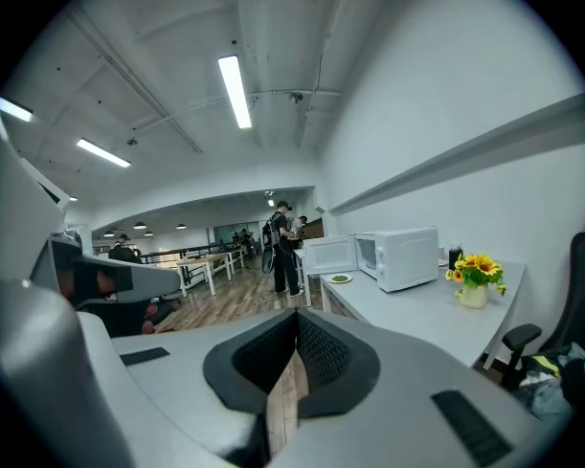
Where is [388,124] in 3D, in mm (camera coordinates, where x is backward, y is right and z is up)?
(-1068, 930, 1082)

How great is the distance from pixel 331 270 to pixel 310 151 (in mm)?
3336

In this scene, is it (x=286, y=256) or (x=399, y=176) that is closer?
(x=399, y=176)

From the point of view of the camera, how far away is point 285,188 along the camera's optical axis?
329.1 centimetres

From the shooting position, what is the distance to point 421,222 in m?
1.075

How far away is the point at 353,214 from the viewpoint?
2.391 metres

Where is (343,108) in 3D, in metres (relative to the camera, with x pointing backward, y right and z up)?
(-1.751, 0.760, 1.933)

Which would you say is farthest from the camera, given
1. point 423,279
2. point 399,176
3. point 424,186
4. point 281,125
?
point 281,125

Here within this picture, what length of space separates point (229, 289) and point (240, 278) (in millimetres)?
756

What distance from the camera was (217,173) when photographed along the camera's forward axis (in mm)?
3078

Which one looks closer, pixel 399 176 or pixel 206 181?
pixel 399 176

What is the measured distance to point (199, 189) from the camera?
303.4 centimetres

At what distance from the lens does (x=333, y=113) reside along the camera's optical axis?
207.7 cm

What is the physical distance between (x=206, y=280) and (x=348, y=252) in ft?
13.960

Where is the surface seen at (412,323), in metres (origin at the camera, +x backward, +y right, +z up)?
(-0.302, 0.342, -0.257)

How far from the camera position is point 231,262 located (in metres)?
4.335

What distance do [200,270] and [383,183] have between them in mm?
4715

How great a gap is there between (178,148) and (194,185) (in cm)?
107.5

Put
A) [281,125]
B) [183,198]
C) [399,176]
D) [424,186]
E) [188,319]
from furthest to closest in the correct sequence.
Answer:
[183,198]
[281,125]
[188,319]
[399,176]
[424,186]

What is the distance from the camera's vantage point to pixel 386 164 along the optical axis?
125.2 centimetres

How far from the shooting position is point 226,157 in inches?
121.65

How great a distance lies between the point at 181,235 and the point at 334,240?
5608 millimetres

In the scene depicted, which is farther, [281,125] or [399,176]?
[281,125]
